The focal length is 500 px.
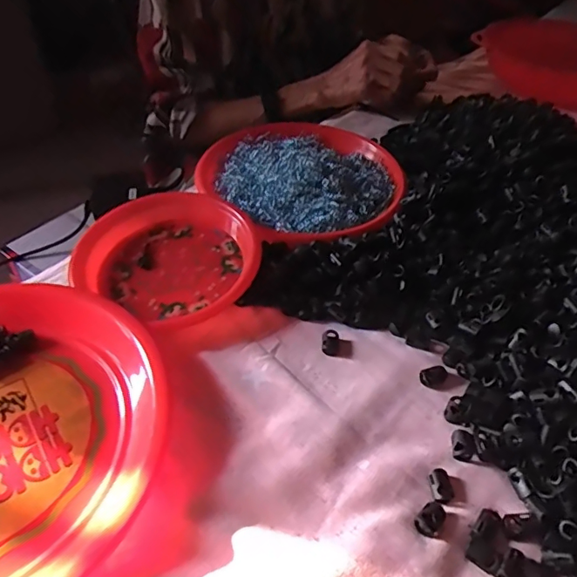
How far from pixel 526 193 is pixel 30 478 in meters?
0.494

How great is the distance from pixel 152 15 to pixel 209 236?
16.38 inches

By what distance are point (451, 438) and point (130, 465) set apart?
8.62 inches

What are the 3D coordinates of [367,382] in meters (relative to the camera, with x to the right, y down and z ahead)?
(0.062, 0.073, 0.391)

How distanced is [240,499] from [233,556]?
0.034m

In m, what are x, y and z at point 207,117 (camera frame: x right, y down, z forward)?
(-0.120, -0.255, 0.747)

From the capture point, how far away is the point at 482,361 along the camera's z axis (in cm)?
38.9

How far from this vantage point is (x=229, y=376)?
0.386 m

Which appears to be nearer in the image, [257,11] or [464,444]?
[464,444]

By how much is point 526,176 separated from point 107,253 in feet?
1.389

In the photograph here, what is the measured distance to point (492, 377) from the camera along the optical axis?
37.9 centimetres

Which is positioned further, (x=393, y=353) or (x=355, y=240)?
(x=355, y=240)

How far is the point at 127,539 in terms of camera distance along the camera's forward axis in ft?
0.941

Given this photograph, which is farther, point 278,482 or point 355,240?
point 355,240

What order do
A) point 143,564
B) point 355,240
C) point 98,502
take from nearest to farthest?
point 143,564 < point 98,502 < point 355,240

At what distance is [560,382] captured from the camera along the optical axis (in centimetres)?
35.5

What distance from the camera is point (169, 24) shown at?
67.2 cm

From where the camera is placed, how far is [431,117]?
0.651m

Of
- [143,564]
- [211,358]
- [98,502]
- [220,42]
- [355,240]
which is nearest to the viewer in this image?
[143,564]

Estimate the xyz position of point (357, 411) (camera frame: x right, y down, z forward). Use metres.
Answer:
(0.051, 0.091, 0.370)

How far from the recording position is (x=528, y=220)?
1.623ft

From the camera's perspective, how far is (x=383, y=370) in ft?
1.311

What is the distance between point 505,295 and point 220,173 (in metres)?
0.317
